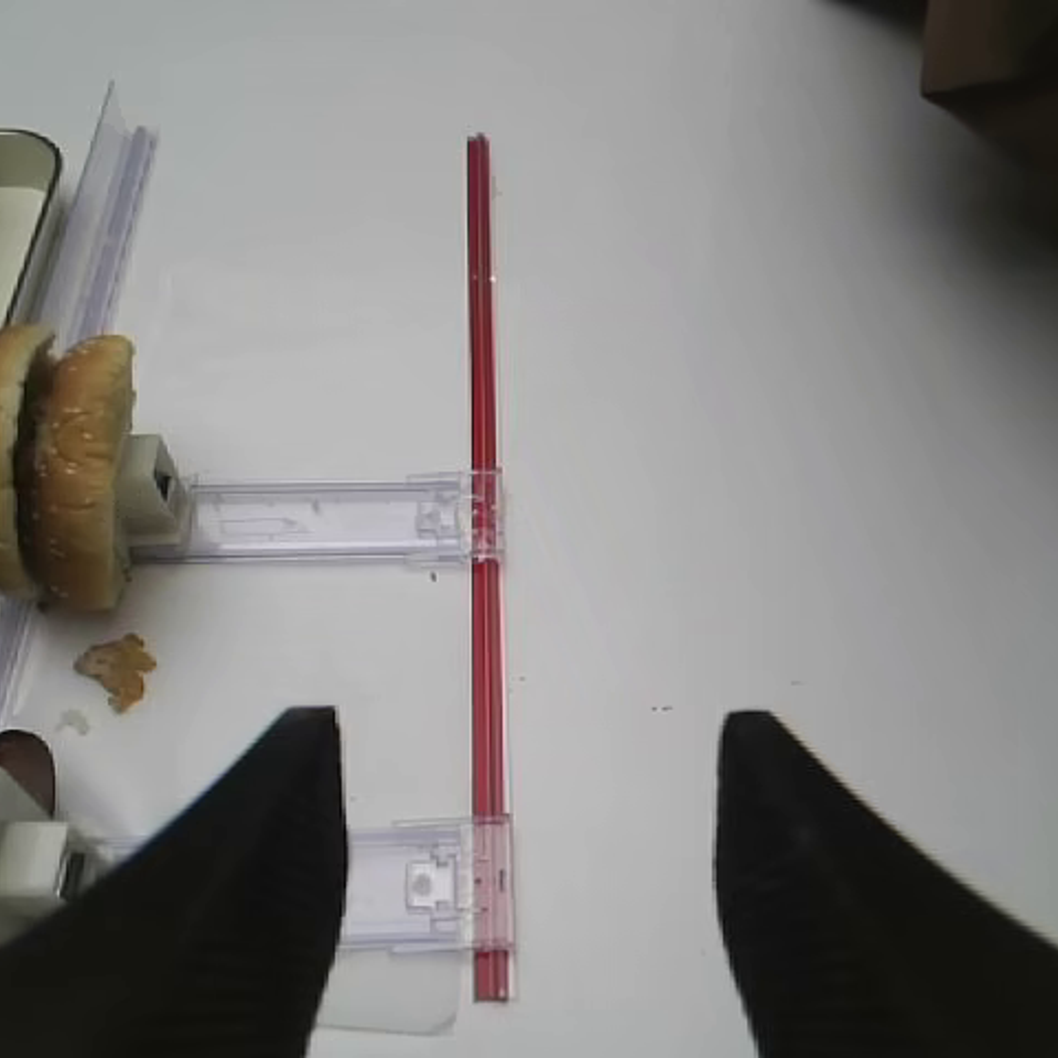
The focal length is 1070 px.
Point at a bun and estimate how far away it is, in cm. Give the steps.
Position in the image: (78, 541)
Edges: (74, 607), (84, 342)
Span in the image = √((84 − 74)² + (607 − 342)²) = 265 px
True span ≈ 8.4 cm
Distance from the camera = focal length × true span / span in the image = 1070 × 8.4 / 265 = 33.9 cm
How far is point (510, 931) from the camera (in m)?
0.318
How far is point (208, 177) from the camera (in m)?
0.514
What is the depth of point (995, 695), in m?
0.371
